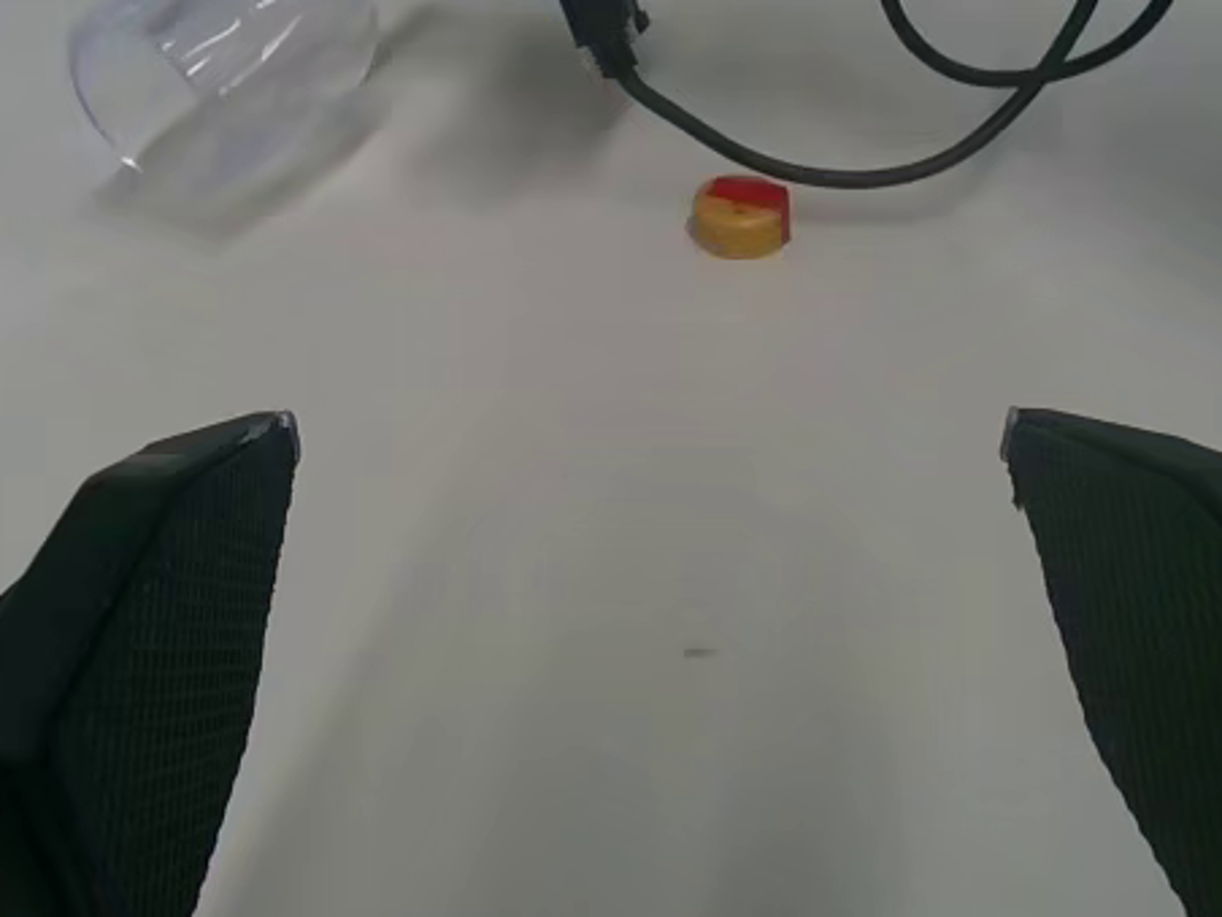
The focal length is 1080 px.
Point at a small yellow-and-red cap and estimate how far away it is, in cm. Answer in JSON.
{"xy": [742, 215], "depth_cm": 31.4}
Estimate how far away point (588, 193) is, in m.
0.348
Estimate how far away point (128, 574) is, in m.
0.068
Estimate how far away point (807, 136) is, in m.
0.366
